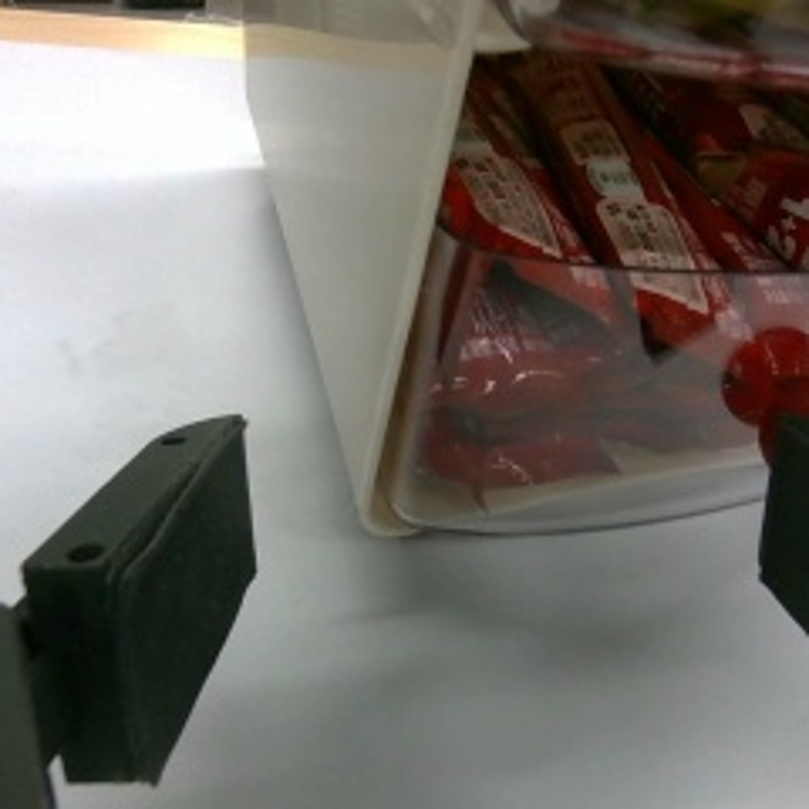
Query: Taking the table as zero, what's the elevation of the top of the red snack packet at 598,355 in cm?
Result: The top of the red snack packet at 598,355 is 6.8 centimeters above the table.
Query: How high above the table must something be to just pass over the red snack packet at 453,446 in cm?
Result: Measured up from the table, the highest point of the red snack packet at 453,446 is at 4.4 centimeters.
